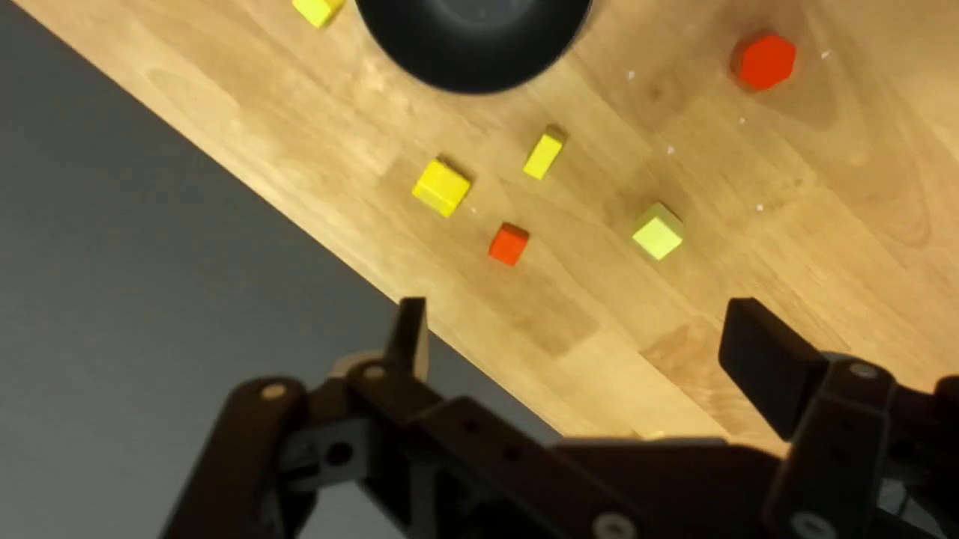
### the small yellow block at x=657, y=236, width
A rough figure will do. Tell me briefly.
Looks like 39 mm.

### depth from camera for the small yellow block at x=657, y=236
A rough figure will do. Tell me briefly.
Looks like 475 mm.

